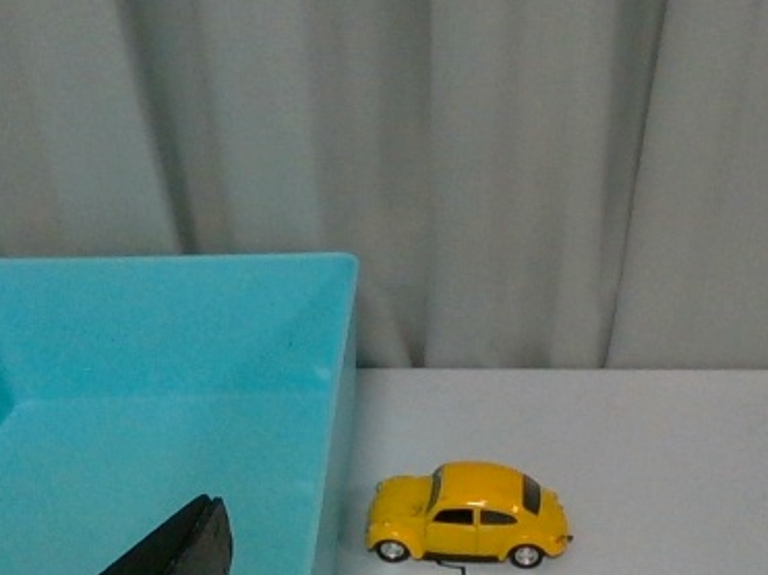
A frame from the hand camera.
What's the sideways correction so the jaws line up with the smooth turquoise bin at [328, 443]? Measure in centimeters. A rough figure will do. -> left by 7
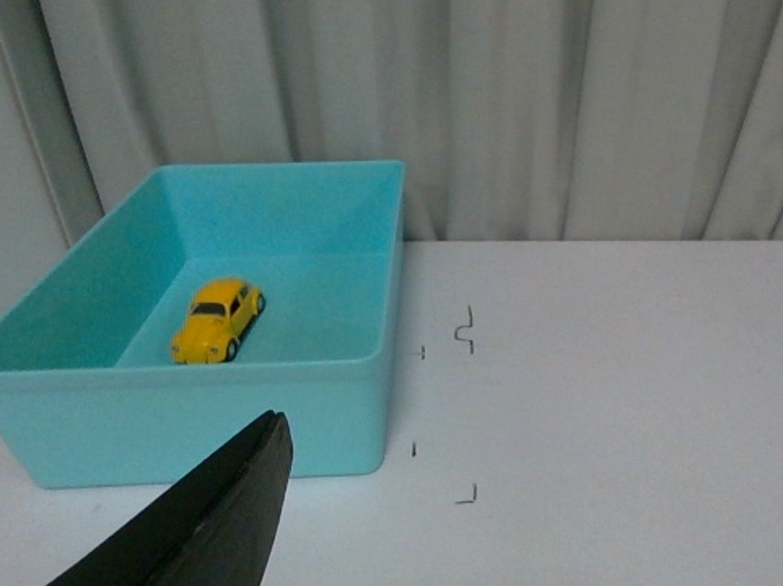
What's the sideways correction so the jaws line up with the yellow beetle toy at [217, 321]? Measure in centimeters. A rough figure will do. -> left by 21
